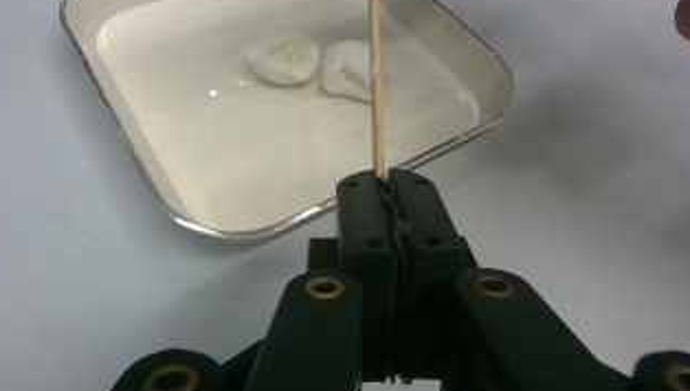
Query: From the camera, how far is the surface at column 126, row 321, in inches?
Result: Approximately 5.6 inches.
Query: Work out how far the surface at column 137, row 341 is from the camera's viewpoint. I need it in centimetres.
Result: Approximately 14.1 centimetres.
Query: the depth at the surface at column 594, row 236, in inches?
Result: Approximately 7.3 inches.
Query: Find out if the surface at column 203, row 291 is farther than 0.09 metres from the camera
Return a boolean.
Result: True
